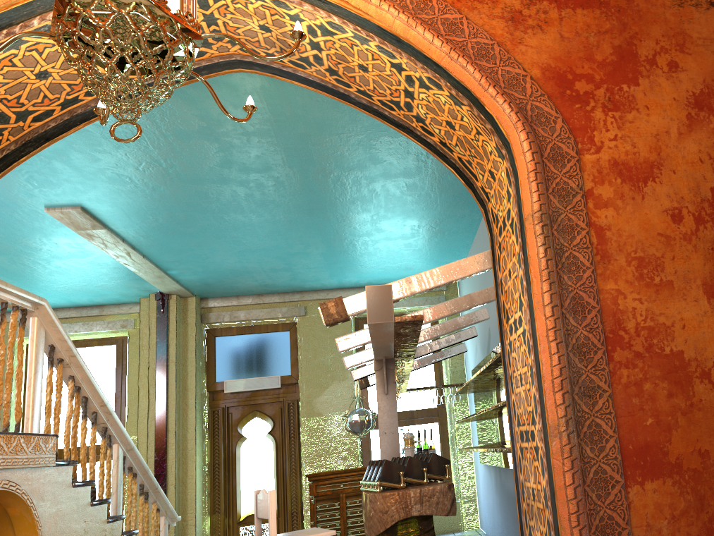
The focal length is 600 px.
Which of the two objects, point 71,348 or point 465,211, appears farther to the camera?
point 465,211

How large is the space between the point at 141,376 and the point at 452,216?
5.87m

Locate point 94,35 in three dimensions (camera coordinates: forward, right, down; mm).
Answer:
(2567, -940, -843)

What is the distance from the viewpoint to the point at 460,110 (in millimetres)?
3813

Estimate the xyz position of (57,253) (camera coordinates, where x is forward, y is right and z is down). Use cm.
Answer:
(877, -369, -15)

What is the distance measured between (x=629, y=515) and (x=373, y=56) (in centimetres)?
316

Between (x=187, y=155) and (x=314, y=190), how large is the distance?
1.39 metres

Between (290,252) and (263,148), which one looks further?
(290,252)

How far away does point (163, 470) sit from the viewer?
9.95 meters

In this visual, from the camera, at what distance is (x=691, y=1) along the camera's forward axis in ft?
11.8

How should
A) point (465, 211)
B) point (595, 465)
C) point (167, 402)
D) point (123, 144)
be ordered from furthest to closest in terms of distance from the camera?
point (167, 402), point (465, 211), point (123, 144), point (595, 465)

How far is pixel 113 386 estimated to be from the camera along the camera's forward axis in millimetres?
11122

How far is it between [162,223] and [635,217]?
6050 mm

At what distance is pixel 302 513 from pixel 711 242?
8.88 metres

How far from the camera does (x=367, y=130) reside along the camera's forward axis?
5.84 metres

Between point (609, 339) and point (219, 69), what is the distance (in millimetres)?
3453

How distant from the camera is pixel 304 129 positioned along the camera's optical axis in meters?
5.82

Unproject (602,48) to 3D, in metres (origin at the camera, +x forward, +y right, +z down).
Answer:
(3.54, 1.45, -1.35)

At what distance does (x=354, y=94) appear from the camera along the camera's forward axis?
4591mm

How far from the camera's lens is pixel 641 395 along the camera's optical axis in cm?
292

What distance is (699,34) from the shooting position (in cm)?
353

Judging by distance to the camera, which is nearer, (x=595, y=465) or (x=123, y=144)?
(x=595, y=465)

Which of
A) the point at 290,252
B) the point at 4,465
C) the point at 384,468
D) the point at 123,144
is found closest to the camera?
the point at 384,468
